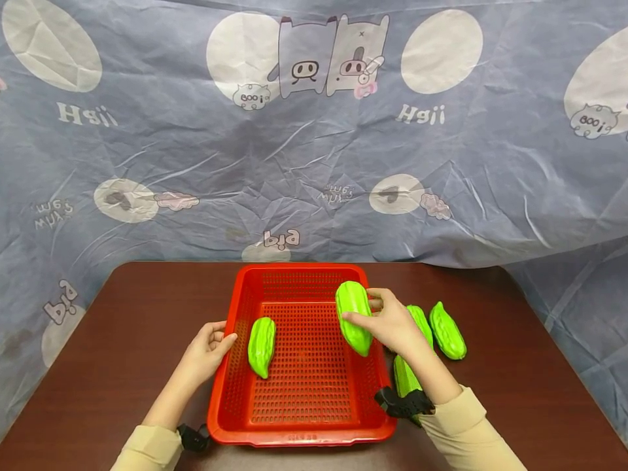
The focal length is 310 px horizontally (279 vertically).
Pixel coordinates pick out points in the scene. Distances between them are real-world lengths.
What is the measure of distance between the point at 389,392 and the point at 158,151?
0.606 metres

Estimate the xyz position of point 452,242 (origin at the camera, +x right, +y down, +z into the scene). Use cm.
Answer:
(30.6, 1.6, 68.8)

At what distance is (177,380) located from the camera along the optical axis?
0.421 m

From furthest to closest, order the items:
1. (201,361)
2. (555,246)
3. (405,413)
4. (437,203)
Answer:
(437,203) > (555,246) > (201,361) > (405,413)

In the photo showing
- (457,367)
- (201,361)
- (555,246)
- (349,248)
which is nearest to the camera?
(201,361)

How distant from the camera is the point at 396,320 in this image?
405 mm

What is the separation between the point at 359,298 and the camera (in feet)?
1.584

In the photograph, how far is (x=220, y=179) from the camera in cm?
67.1

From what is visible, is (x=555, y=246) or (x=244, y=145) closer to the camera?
(x=555, y=246)

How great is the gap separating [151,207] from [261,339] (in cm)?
42.5

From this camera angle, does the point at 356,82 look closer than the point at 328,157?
Yes

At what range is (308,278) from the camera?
26.47 inches

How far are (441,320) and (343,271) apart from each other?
0.740ft

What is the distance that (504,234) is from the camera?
0.573 meters

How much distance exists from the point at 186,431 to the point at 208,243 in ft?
1.646

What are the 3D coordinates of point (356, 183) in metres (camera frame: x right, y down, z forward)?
(0.098, -0.135, 0.725)

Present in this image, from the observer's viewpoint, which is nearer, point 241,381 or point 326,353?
point 241,381

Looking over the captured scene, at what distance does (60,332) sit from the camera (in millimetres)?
603

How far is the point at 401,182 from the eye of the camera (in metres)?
0.727

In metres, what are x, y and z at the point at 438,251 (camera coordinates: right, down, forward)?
(0.307, 0.045, 0.772)

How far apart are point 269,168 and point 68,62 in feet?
1.219

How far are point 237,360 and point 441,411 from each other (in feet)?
1.087

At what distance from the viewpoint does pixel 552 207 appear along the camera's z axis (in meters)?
0.483
